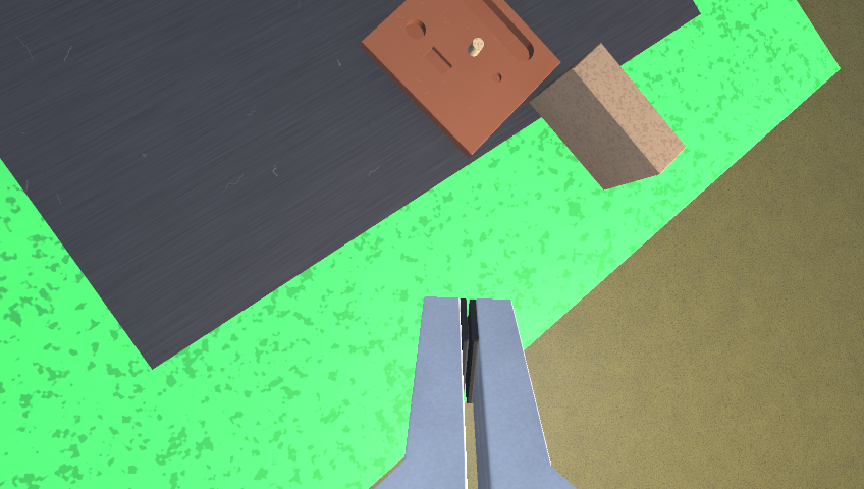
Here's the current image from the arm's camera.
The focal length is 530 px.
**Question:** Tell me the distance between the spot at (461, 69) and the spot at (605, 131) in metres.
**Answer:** 0.121

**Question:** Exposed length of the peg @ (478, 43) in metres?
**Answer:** 0.014

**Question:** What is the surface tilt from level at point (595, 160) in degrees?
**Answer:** 90

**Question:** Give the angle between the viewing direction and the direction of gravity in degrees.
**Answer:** 13

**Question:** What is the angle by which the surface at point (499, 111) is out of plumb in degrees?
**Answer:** 90

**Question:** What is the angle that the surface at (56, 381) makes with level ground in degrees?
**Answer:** 0

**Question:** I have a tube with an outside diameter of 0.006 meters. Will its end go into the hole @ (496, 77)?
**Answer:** Yes.

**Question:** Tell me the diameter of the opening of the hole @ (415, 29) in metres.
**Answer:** 0.016

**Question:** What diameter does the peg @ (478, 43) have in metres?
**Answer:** 0.009

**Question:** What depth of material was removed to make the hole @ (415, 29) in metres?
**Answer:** 0.008

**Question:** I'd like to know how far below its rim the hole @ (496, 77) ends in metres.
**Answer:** 0.004

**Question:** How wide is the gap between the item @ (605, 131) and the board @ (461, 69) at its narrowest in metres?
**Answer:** 0.005

